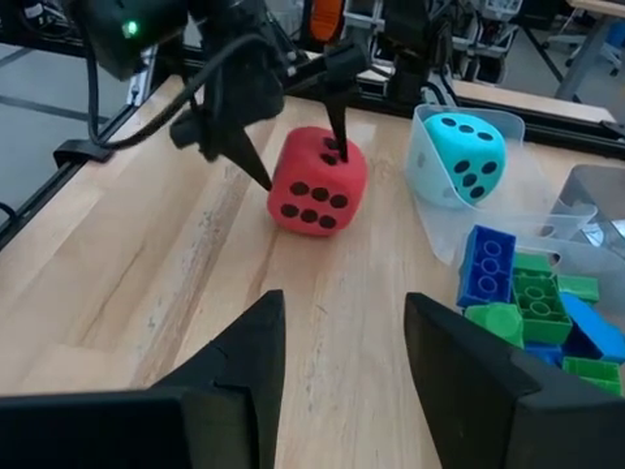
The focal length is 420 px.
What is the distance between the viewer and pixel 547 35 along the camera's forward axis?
3.55 meters

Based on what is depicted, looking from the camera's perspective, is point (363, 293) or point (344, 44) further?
point (363, 293)

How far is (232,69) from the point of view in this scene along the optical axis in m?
0.30

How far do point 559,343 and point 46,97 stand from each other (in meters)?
2.50

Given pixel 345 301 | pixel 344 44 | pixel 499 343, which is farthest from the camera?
pixel 345 301

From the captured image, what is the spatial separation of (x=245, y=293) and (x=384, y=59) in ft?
1.55

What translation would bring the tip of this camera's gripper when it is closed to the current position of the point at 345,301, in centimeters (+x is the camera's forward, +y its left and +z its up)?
(26.7, -2.0, -4.0)

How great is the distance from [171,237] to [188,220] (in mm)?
27

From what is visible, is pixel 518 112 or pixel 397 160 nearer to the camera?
pixel 397 160

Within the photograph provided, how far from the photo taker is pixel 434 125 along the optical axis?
1.494ft

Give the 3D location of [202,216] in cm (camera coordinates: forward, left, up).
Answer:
(42.7, 11.1, 1.8)

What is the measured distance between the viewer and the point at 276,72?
31.3 centimetres

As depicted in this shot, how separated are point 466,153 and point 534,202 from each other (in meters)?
0.15

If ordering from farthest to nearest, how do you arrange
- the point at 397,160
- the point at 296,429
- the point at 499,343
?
the point at 397,160, the point at 296,429, the point at 499,343

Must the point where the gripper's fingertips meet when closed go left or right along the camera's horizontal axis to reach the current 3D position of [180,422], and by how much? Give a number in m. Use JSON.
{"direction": "left", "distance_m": 0.022}

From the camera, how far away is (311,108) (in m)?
0.62

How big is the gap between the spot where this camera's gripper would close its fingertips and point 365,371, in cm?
23.9

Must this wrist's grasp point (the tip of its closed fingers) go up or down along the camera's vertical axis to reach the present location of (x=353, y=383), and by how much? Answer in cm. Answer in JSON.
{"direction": "down", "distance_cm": 9.4}

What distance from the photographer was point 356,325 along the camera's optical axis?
1.177 ft

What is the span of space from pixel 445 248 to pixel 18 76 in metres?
2.63

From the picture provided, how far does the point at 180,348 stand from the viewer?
320mm

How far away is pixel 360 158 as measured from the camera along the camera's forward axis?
400mm

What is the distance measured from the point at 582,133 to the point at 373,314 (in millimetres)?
506

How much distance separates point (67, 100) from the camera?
2.11 m

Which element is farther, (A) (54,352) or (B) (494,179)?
(B) (494,179)

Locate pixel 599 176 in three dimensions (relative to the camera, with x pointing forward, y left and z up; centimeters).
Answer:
(45.0, -30.7, 6.2)

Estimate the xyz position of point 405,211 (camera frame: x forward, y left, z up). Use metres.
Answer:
(0.479, -0.105, 0.026)
